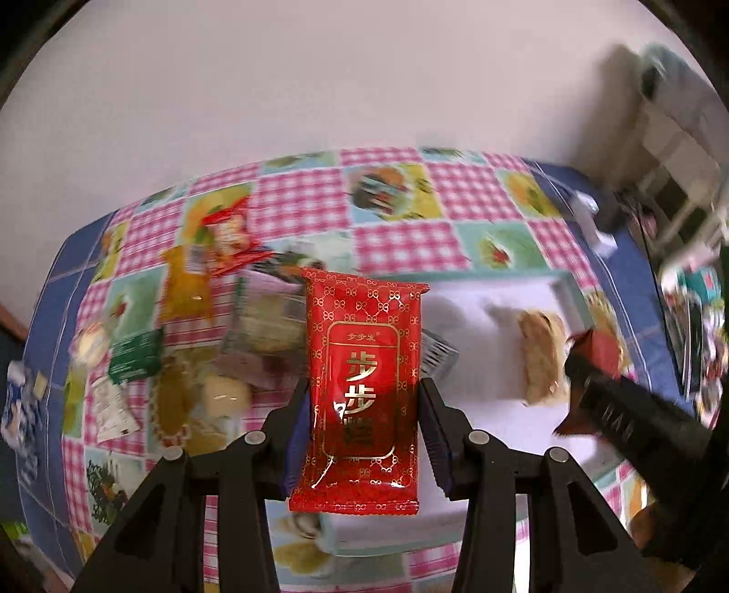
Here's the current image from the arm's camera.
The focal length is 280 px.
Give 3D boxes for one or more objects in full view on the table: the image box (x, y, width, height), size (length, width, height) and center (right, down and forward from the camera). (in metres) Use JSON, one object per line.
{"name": "orange snack packet", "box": [160, 245, 52, 77], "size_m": [0.078, 0.058, 0.045], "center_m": [-0.187, -0.013, 0.257]}

